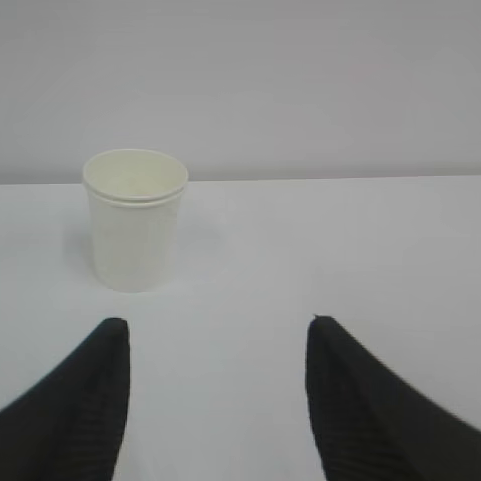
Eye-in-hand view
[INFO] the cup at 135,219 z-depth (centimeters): 32
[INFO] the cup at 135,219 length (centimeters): 10
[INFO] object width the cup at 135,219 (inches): 2
